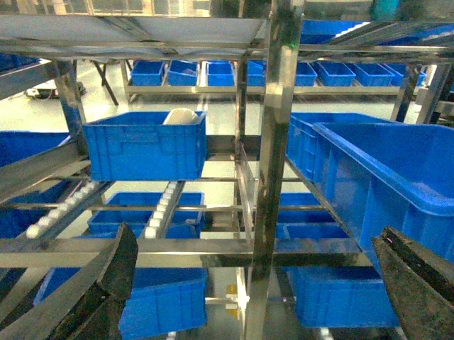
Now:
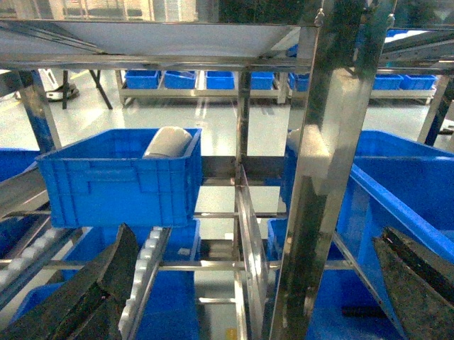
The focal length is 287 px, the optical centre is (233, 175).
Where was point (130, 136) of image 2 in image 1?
[146, 118]
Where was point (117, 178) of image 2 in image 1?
[143, 140]
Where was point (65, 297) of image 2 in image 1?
on the gripper
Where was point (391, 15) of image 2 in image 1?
[302, 12]
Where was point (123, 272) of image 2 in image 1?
on the gripper
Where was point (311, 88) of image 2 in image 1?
[269, 49]
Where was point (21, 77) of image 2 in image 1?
[59, 67]
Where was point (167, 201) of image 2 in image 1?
[181, 159]
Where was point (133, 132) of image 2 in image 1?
[148, 114]
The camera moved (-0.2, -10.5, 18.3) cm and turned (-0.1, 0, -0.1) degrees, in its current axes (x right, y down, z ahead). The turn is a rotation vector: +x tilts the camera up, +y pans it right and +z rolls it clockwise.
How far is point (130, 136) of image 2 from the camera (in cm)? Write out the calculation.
In image 1: (146, 118)
Lens distortion: small
Without the rotation = (146, 118) rotated by (0.1, 0, 0.1) degrees = (146, 117)
Parallax in y = 117 − 136 = -19 px
Pixels from centre = 117 − 175 = -58 px
Depth = (focal length × move down − pixels from centre × move ahead) / parallax = (287 × (-10.5) − (-58) × 18.3) / (-19) = (-3013.5 − (-1061.4)) / (-19) = -1952.1 / (-19) = 102.7 cm
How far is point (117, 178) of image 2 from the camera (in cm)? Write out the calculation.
In image 1: (143, 140)
Lens distortion: small
Without the rotation = (143, 140) rotated by (0.1, 0, 0.1) degrees = (143, 139)
Parallax in y = 139 − 178 = -39 px
Pixels from centre = 139 − 175 = -36 px
Depth = (focal length × move down − pixels from centre × move ahead) / parallax = (287 × (-10.5) − (-36) × 18.3) / (-39) = (-3013.5 − (-658.8)) / (-39) = -2354.7 / (-39) = 60.4 cm
